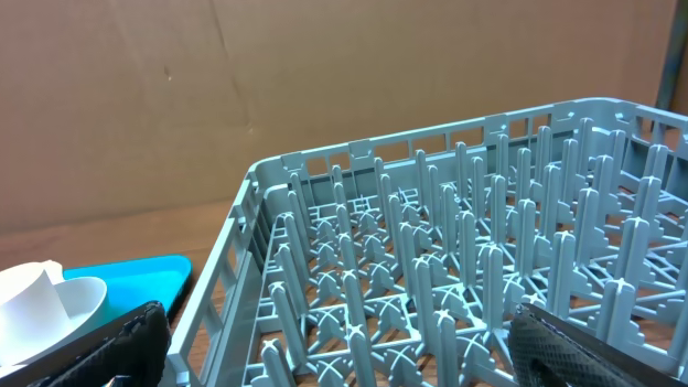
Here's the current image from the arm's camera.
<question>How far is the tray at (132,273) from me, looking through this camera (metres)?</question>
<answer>around 0.476 metres</answer>
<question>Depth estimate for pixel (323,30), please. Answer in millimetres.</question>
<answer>around 532 millimetres</answer>
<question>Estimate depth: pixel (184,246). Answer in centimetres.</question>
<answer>around 53.0 centimetres</answer>
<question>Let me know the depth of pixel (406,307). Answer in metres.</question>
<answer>around 0.323 metres</answer>
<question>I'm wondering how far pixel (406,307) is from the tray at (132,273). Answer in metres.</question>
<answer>around 0.375 metres</answer>
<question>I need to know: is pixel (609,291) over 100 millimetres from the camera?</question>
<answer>yes</answer>
